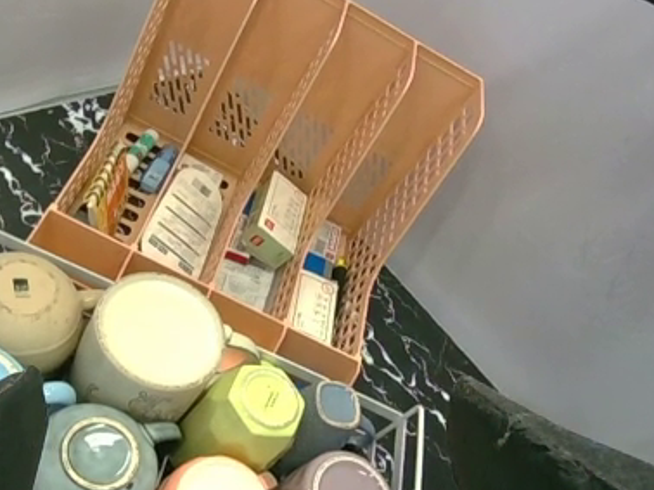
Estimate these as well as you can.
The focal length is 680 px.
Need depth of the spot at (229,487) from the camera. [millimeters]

459 millimeters

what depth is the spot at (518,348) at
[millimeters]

882 millimeters

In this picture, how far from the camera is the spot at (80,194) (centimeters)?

66 centimeters

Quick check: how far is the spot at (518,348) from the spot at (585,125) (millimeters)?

285 millimeters

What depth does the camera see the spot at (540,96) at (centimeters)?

79 centimeters

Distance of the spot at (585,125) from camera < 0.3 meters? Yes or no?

no

